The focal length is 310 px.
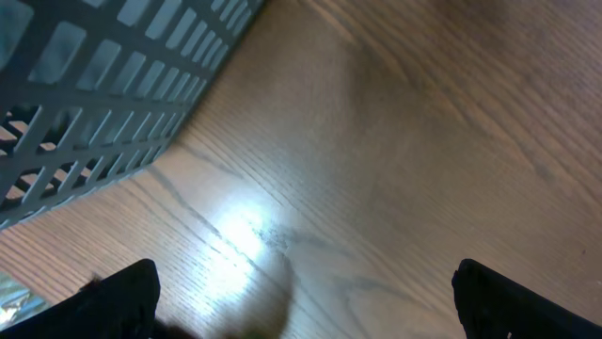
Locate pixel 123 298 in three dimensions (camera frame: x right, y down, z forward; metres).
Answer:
(-0.046, 0.033, 0.078)

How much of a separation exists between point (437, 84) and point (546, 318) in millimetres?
288

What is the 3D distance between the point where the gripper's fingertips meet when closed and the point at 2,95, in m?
0.120

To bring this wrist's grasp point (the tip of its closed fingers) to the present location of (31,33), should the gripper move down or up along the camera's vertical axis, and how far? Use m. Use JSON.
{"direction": "up", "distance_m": 0.079}

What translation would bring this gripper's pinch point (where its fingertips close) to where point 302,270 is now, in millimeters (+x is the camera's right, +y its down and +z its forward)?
(0, 78, 244)

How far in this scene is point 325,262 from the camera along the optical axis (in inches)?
13.24

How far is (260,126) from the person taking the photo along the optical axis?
12.80 inches

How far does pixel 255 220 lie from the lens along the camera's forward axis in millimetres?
336

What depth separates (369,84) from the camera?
0.313 meters

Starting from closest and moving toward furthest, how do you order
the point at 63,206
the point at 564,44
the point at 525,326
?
the point at 525,326
the point at 564,44
the point at 63,206

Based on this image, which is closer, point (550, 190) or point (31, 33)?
point (31, 33)

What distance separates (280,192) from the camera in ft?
1.086

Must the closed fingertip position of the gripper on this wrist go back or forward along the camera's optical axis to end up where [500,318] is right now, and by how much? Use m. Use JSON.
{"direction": "back", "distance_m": 0.021}

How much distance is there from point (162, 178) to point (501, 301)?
336 millimetres

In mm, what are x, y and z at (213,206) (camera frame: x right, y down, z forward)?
(-99, 41, 338)

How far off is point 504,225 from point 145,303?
348 mm

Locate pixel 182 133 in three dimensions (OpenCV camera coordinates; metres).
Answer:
(-0.131, -0.040, 0.331)

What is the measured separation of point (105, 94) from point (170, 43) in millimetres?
49

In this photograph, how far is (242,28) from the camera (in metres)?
0.273

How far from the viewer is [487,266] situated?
32.5 centimetres

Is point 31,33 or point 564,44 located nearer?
point 31,33

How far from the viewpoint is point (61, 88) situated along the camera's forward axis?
0.127m

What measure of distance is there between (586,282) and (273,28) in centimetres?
42.3

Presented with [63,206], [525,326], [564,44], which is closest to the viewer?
[525,326]

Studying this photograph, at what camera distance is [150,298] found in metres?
0.092
